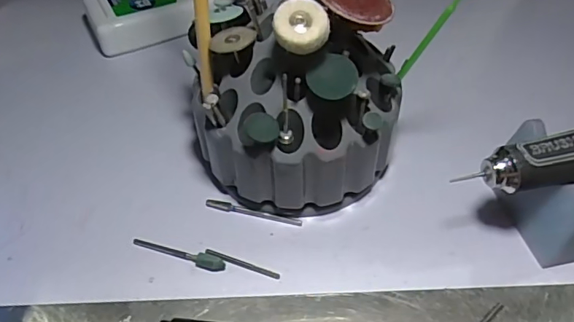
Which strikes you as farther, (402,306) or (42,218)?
(42,218)

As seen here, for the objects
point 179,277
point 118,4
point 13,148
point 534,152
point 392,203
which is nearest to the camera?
point 534,152

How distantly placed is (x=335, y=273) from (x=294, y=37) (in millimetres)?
107

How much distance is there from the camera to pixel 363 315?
0.212 m

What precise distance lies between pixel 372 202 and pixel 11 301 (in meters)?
0.172

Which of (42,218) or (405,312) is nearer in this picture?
(405,312)

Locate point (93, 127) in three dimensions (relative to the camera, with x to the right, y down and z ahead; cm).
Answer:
(-11.7, -2.0, 30.1)

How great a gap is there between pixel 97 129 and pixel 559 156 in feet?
0.812

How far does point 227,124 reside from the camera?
0.222m

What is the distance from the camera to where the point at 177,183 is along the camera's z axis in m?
0.265

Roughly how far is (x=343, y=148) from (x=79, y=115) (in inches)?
7.11

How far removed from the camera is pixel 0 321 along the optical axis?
21.2 cm

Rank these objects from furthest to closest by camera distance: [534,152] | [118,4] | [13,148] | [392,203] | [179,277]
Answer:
[118,4]
[13,148]
[392,203]
[179,277]
[534,152]

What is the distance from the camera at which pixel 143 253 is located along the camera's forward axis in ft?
0.770

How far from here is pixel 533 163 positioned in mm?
203

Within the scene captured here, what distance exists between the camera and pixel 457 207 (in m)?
0.250

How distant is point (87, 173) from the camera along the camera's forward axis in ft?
0.896

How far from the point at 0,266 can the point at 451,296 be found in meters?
0.205

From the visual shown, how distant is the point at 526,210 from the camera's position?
234 mm

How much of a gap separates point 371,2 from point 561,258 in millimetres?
140

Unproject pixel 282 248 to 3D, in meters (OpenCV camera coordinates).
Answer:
(-0.002, 0.041, 0.235)

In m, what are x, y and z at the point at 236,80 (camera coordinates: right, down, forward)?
(-0.023, -0.036, 0.222)
